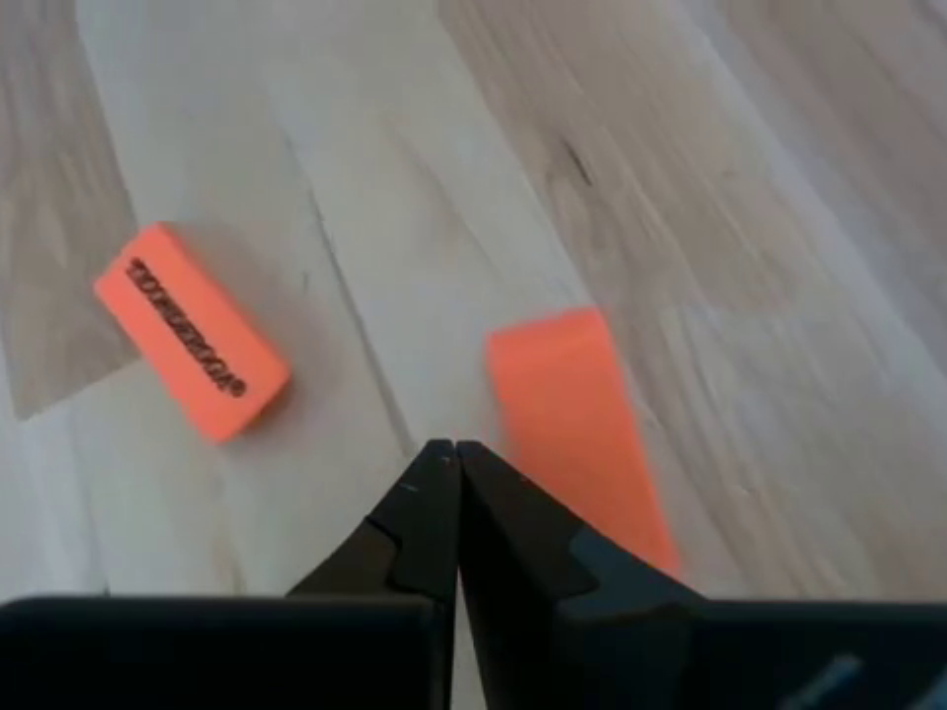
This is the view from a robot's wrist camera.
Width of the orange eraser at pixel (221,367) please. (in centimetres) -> 2.2 cm.
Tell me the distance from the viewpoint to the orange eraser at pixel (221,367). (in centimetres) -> 13.1 cm.
